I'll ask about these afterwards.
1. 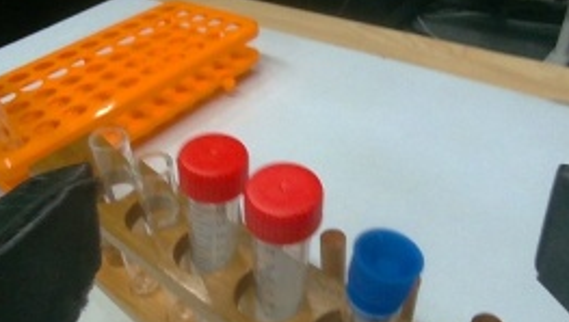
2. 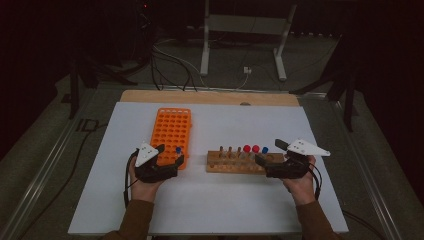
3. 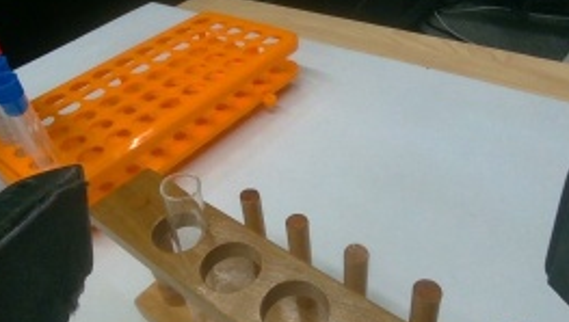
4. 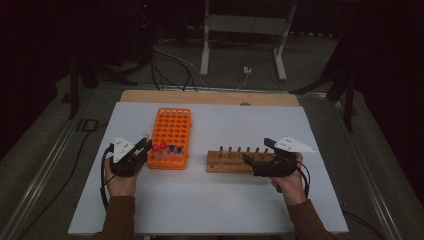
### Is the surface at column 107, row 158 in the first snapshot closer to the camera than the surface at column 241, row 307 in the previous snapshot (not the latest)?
No.

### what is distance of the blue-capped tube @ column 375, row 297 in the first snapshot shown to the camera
0.108 m.

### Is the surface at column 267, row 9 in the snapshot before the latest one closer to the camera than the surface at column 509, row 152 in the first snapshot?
No.

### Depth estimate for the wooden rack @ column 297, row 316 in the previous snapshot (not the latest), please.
0.172 m.

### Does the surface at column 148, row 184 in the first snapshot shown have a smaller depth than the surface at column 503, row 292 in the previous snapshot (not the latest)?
Yes.

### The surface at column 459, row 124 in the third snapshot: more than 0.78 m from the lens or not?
No.

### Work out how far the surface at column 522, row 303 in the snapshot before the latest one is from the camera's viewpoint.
0.241 m.

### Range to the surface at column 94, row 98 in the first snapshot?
0.337 m.

